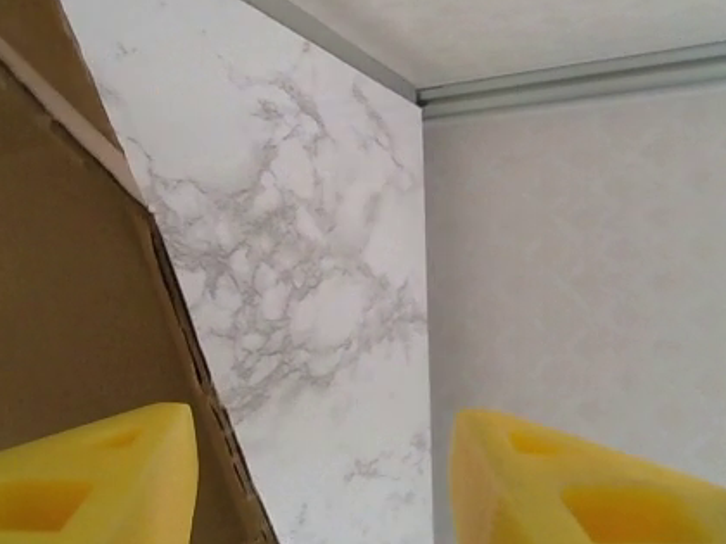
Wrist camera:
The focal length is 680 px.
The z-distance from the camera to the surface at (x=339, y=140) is 55 cm.
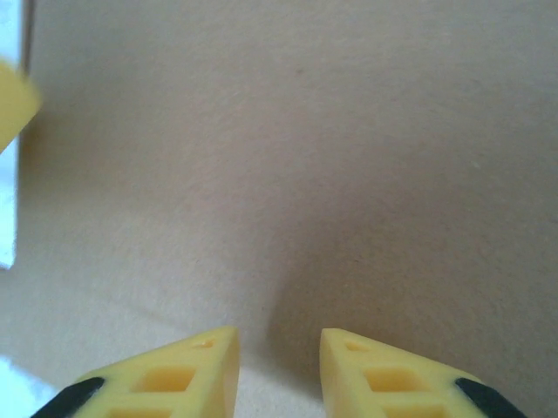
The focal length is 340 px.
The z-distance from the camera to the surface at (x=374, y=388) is 7 cm.
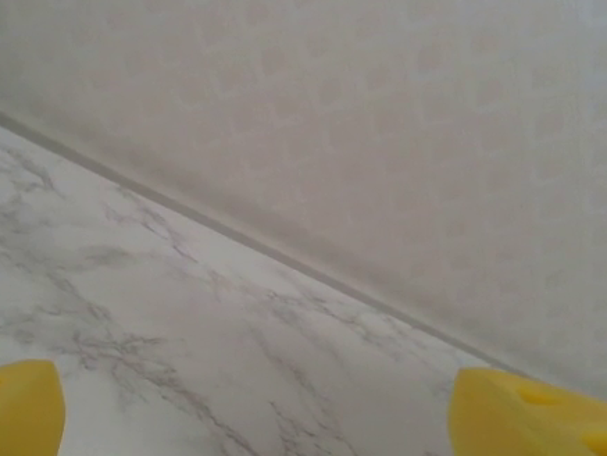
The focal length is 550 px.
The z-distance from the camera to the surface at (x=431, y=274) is 65 cm.
